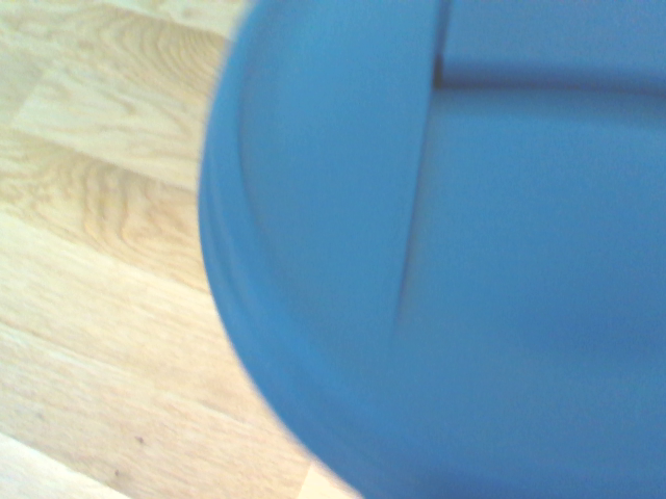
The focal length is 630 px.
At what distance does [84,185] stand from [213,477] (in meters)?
0.189

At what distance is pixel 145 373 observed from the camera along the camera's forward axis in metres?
0.335

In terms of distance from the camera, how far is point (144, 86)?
1.321 feet

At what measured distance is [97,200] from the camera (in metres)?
0.377

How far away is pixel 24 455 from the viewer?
324 millimetres

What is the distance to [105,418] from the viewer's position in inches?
12.91

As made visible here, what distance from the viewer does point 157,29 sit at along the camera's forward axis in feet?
1.371

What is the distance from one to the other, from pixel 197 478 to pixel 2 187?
214 mm

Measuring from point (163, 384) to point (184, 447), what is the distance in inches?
1.37

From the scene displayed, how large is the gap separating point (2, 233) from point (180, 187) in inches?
4.20

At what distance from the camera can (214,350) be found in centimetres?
33.7

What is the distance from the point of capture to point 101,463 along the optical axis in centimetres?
31.9

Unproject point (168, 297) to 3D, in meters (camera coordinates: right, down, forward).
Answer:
(-0.092, 0.030, 0.350)

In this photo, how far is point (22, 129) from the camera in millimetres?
400

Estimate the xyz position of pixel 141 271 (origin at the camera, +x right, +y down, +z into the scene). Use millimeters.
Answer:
(-109, 16, 358)

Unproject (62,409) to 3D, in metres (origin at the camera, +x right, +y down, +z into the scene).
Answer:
(-0.141, 0.086, 0.332)

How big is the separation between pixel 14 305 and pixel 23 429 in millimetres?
70

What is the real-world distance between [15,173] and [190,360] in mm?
167
